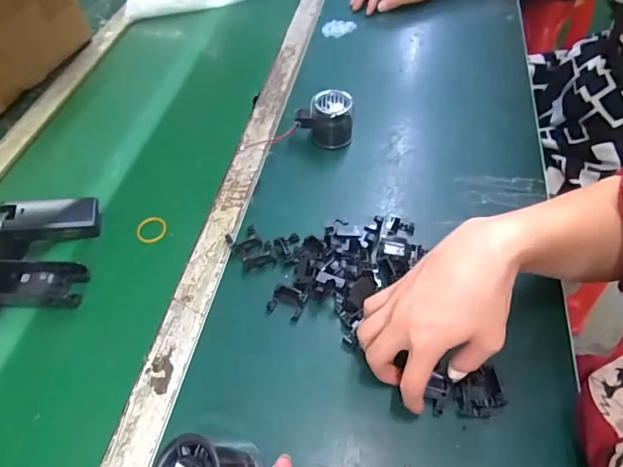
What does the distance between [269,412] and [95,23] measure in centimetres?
81.5

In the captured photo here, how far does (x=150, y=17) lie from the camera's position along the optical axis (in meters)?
0.82

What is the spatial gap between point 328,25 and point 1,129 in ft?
1.79

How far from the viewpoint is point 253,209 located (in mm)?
523

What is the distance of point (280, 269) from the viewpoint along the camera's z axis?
0.48 metres

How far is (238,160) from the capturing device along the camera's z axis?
0.58 metres

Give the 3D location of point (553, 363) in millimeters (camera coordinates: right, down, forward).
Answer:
(213, 115, 402)

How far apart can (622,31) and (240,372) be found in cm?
76.9

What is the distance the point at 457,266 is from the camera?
1.090 feet

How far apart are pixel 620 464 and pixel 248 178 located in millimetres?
443

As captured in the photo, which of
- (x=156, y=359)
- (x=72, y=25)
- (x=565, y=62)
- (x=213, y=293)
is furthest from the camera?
(x=565, y=62)

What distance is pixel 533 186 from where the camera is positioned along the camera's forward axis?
55.0cm

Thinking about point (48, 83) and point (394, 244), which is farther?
point (48, 83)

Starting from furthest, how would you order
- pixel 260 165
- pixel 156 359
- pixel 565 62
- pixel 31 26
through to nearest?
1. pixel 565 62
2. pixel 31 26
3. pixel 260 165
4. pixel 156 359

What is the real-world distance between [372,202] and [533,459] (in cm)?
29.7

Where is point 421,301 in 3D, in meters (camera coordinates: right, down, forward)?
(0.082, 0.052, 0.339)

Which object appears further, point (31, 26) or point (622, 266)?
point (31, 26)

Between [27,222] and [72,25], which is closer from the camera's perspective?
[27,222]

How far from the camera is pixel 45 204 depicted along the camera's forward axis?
0.49 m

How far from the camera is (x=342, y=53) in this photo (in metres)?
0.78

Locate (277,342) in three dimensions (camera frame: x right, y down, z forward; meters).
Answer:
(-0.033, 0.106, 0.431)

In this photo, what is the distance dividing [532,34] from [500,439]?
55.79 inches

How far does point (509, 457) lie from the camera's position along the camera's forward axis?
1.227 feet
